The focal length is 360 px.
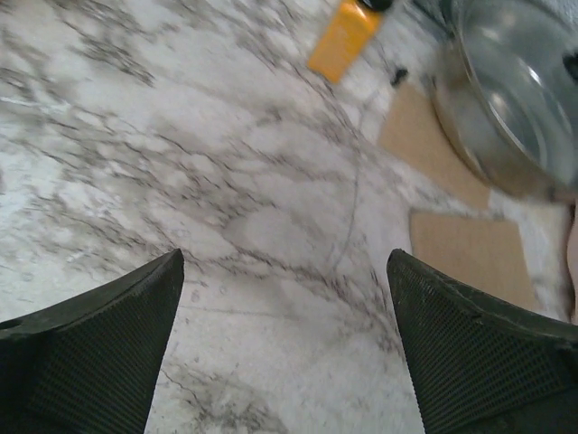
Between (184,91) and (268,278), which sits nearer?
(268,278)

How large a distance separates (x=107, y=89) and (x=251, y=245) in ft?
0.587

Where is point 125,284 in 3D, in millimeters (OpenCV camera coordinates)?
(-49, 19, 105)

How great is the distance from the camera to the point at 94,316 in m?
0.083

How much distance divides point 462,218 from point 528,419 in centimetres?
35.0

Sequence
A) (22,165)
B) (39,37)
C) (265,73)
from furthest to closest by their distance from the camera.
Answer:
1. (265,73)
2. (39,37)
3. (22,165)

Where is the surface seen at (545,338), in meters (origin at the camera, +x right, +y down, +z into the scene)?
(0.044, 0.021, 0.060)

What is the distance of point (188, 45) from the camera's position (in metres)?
0.336

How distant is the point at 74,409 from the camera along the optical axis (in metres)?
0.076

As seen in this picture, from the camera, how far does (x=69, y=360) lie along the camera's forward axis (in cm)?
7.4

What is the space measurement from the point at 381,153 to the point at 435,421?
0.312 metres

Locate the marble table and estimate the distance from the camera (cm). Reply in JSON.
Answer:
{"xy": [227, 181], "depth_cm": 31.0}

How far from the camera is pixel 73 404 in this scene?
2.95 inches

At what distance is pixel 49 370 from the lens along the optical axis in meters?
0.068

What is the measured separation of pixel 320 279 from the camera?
12.37 inches

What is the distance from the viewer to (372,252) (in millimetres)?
340

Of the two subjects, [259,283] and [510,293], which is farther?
[510,293]

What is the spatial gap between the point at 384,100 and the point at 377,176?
0.098m
